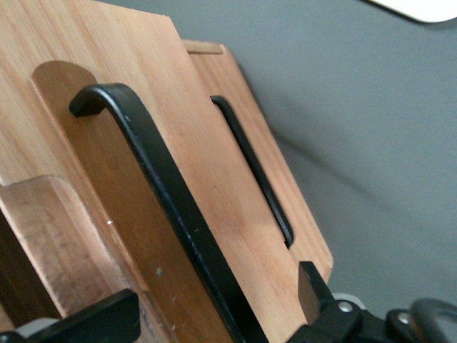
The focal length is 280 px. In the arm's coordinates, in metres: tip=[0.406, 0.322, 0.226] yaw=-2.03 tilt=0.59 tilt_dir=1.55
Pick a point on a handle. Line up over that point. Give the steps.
Handle: at (218, 100)
Going straight down, the gripper lands at: (324, 151)
Gap right in the image ≈ -0.074 m
Gap up in the image ≈ 0.075 m
Image right, in the arm's axes = (cos(yaw), sin(yaw)) = (cos(-2.03), sin(-2.03)) = (-0.443, -0.896)
Image up, in the arm's axes = (-sin(yaw), cos(yaw)) = (0.896, -0.443)
Move = gap right × image right + gap up × image up = -0.074 × (-0.443, -0.896) + 0.075 × (0.896, -0.443) = (0.100, 0.033) m
New position = tip + move = (0.406, 0.322) + (0.100, 0.033) = (0.506, 0.355) m
Length of the move = √(0.100² + 0.033²) = 0.105 m
Lined up before moving (within 0.02 m)? 0.105 ≥ 0.02, so no
